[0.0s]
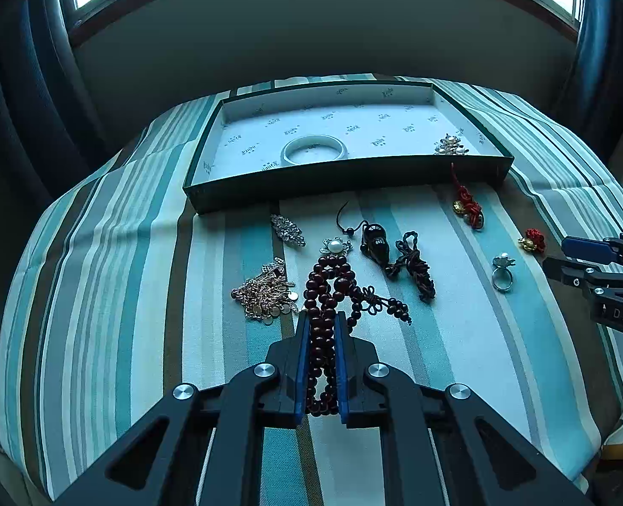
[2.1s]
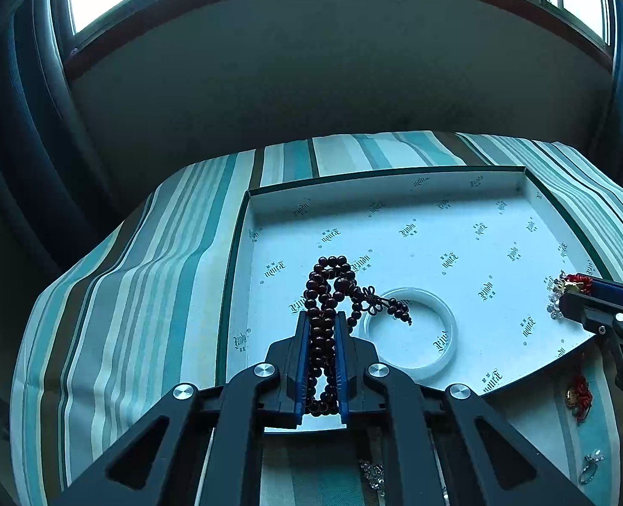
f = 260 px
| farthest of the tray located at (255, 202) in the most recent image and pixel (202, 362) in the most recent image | The tray located at (255, 202) in the most recent image |
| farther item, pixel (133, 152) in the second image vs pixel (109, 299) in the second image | Pixel (133, 152) in the second image |
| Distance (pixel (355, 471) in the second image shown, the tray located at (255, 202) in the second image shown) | 24.4cm |
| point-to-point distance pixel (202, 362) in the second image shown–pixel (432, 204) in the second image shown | 26.1cm |
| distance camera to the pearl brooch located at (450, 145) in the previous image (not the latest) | 24.4cm |
